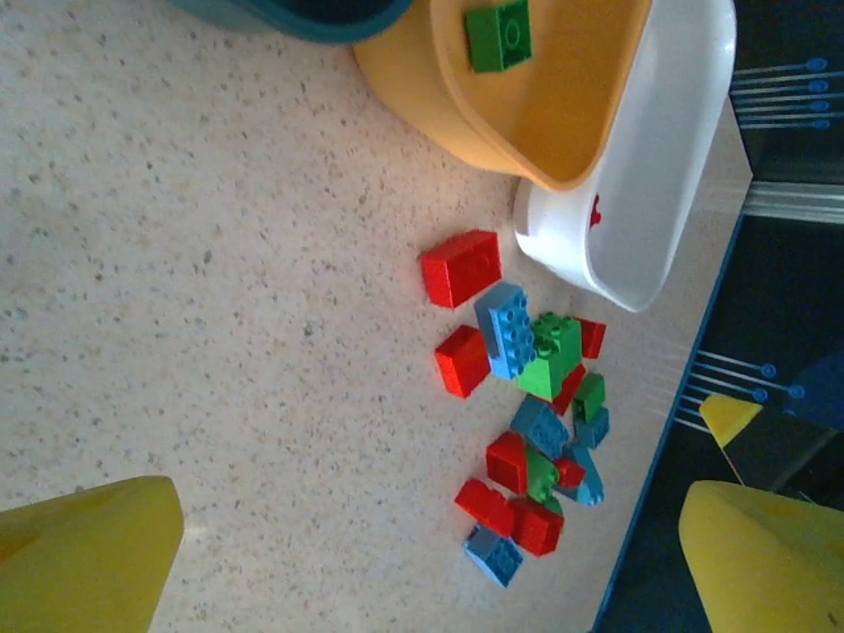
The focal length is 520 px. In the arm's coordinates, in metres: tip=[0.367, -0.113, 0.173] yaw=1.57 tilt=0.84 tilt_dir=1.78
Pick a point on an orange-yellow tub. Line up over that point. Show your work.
Orange-yellow tub: pixel (554, 119)
Where the gripper would land: (128, 317)
Gap right in the picture ~ 0.240 m
Gap up in the picture ~ 0.078 m
Picture right, in the arm's axes = (cos(yaw), sin(yaw)) = (cos(1.57), sin(1.57)) = (0.001, 1.000)
Picture up, in the arm's axes = (-sin(yaw), cos(yaw)) = (-1.000, 0.001)
Move = gap right * picture right + gap up * picture up = 0.240 * (0.001, 1.000) + 0.078 * (-1.000, 0.001) = (-0.078, 0.240) m
Target = tip + move = (0.367, -0.113) + (-0.078, 0.240) = (0.289, 0.127) m
Length of the move = sqrt((-0.078)**2 + 0.240**2) = 0.252 m
Lined up before the move (within 0.02 m)? 0.252 >= 0.02, so no
